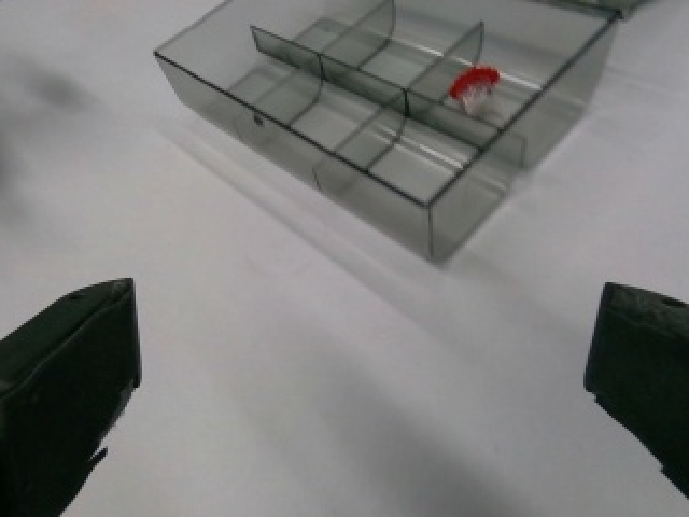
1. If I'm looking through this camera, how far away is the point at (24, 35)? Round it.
16 in.
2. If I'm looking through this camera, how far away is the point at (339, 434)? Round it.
6 in.
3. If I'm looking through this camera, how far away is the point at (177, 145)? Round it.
11 in.
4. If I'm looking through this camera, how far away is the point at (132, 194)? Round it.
10 in.
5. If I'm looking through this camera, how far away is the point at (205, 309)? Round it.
8 in.
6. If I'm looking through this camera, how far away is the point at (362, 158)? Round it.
9 in.
